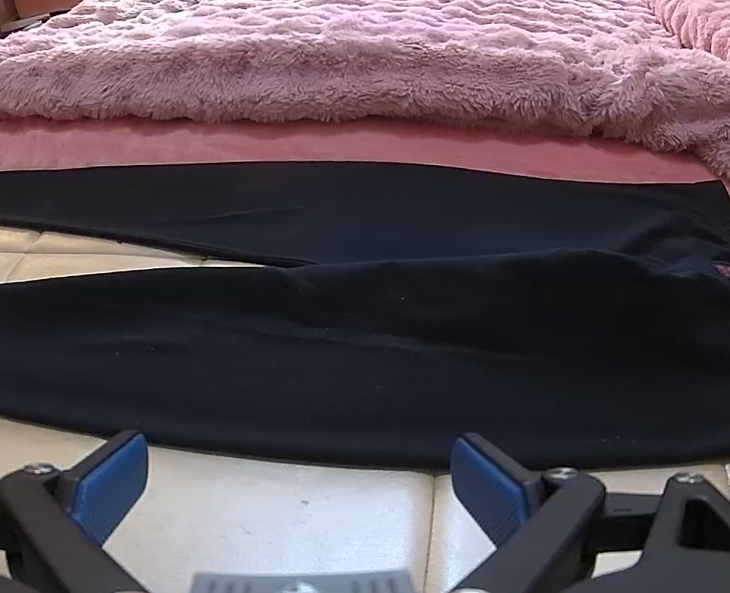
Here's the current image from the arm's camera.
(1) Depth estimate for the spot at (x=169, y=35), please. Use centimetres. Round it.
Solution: 64 centimetres
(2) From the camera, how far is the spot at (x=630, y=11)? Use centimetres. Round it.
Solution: 103 centimetres
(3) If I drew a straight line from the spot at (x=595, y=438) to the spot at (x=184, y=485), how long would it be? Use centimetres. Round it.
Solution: 24 centimetres
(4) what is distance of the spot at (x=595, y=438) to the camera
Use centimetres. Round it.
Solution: 32 centimetres
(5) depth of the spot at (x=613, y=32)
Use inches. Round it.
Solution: 34 inches
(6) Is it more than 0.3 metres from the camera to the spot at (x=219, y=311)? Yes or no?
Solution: yes
